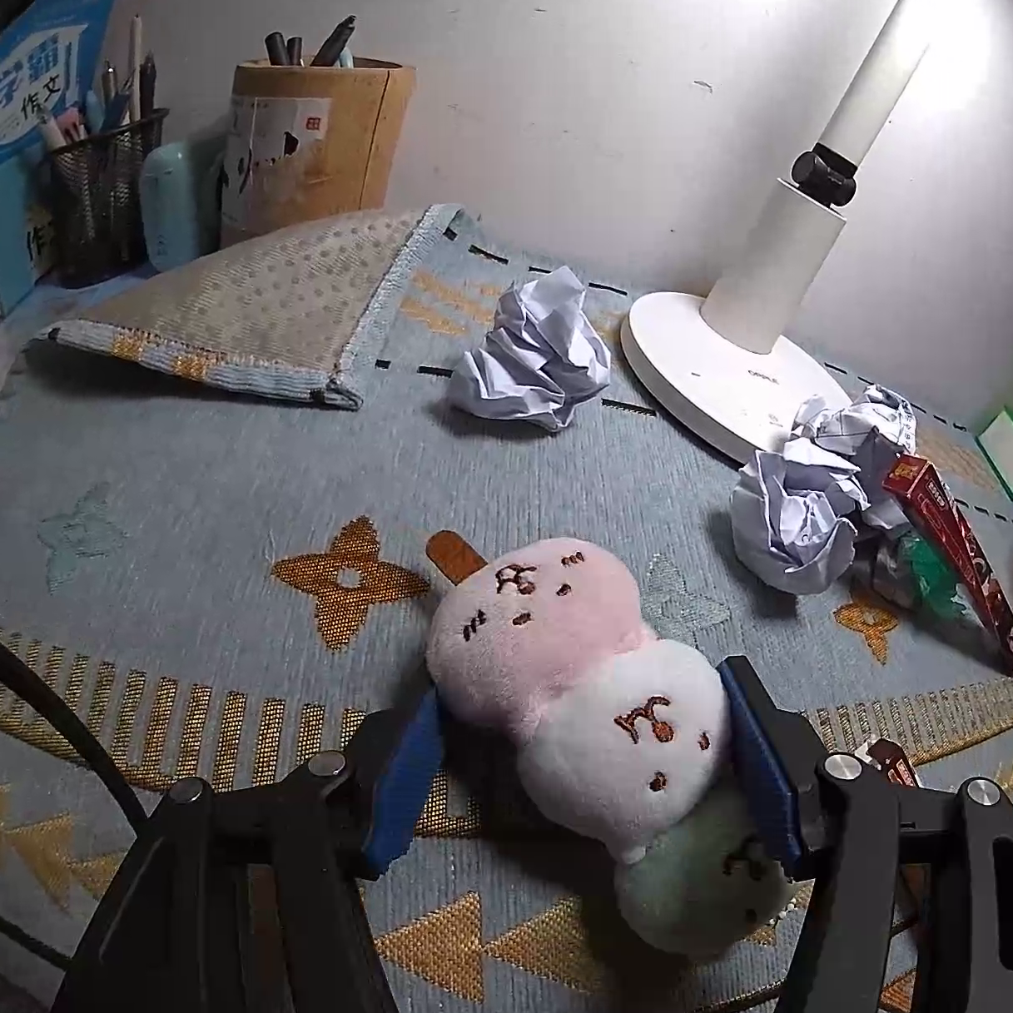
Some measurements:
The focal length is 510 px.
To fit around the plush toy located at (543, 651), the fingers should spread 41 millimeters.
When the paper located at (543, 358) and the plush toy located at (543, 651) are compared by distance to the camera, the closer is the plush toy.
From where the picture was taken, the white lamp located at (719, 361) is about 254 millimeters away.
